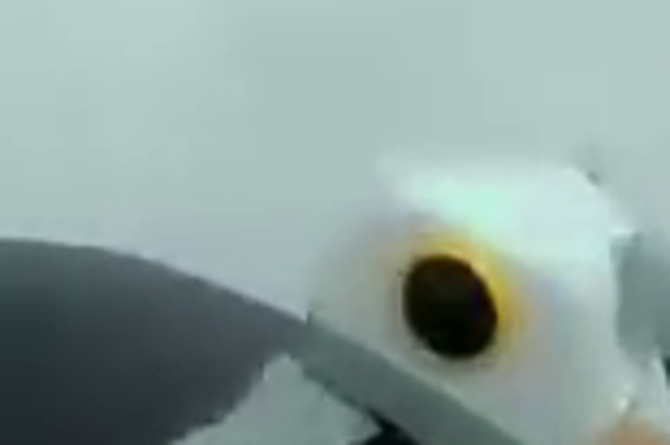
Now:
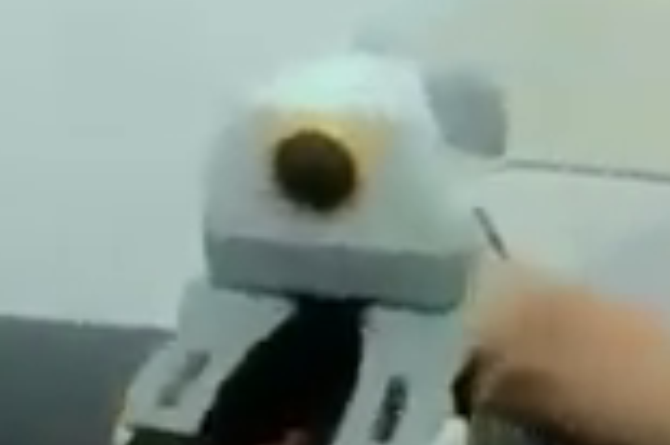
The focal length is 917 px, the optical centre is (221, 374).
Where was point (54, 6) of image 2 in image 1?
[339, 1]
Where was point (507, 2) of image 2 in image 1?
out of view
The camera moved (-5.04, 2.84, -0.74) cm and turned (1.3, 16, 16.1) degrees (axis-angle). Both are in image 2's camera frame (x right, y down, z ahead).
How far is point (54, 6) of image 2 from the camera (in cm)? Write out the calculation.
In image 1: (339, 1)
Lens distortion: too large to triangulate
Estimated depth ≈ 76.0 cm
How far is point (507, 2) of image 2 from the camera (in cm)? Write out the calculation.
In image 1: out of view, so can't triangulate
Estimated depth ≈ 64.1 cm
